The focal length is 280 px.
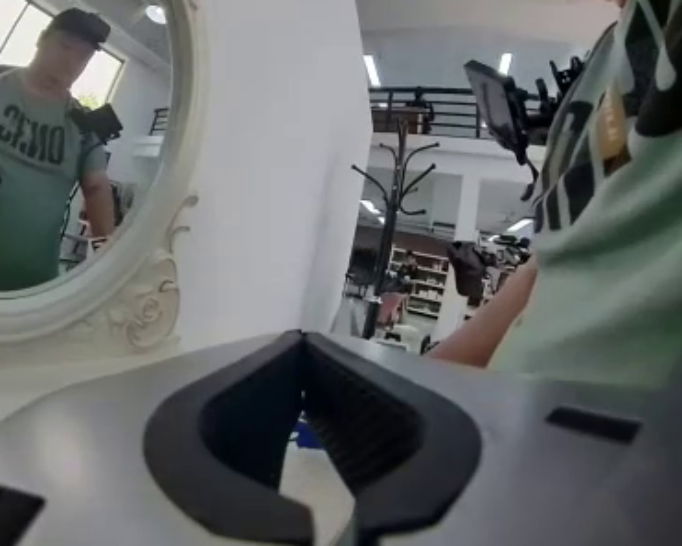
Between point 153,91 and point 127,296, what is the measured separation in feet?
1.22

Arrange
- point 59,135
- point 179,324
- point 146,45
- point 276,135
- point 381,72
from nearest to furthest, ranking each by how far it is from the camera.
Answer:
point 59,135
point 146,45
point 179,324
point 276,135
point 381,72

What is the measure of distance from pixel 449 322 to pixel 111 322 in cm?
353.5

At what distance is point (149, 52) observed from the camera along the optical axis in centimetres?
30.7

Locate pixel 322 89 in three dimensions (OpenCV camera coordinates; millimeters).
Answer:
(-55, -697, 904)

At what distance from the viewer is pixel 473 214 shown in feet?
10.60

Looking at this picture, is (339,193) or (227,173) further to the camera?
(339,193)

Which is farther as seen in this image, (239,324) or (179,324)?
(239,324)

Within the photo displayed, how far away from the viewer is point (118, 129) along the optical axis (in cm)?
32.1

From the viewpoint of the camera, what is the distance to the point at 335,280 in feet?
5.39

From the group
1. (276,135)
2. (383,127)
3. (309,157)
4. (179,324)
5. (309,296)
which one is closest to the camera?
(179,324)

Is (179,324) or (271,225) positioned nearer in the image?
(179,324)

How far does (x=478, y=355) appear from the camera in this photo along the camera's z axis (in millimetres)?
420

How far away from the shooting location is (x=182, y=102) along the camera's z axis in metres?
0.38

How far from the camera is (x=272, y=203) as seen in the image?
30.50 inches

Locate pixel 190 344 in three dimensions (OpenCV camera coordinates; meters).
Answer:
(-0.330, 0.176, 0.585)

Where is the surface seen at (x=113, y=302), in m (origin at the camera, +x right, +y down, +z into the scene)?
(-0.363, 0.069, 0.374)

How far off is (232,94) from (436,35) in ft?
17.57

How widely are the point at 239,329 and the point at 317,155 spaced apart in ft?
2.24

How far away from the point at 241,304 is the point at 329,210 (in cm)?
68.8

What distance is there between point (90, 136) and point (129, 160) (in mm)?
80

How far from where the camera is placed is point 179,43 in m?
0.33

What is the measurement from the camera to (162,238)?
43.2 centimetres
